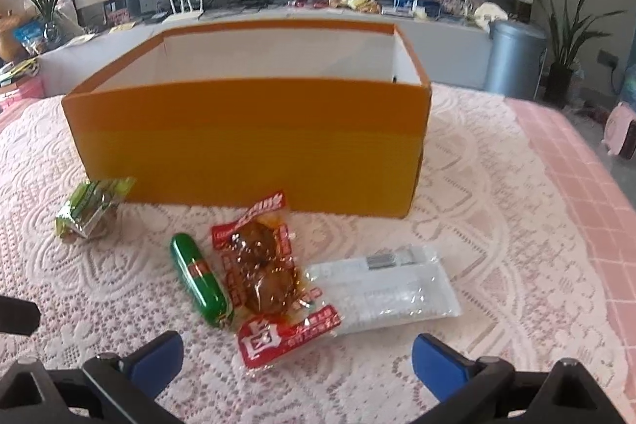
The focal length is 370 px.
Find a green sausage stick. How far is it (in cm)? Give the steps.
Pixel: (202, 282)
Endpoints: (185, 287), (212, 271)
Size in the image = √((212 − 185)² + (287 − 271)²) = 31 px
Real size ≈ 2.0 cm
Depth = focal length × real size ÷ size in the image = 370 × 2.0 ÷ 31 = 23.9 cm
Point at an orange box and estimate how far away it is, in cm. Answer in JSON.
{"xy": [256, 149], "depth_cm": 26.1}
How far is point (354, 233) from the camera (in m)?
0.28
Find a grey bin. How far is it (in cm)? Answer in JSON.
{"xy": [516, 59], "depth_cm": 116.6}
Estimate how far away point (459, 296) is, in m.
0.24
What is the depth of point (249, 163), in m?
0.27
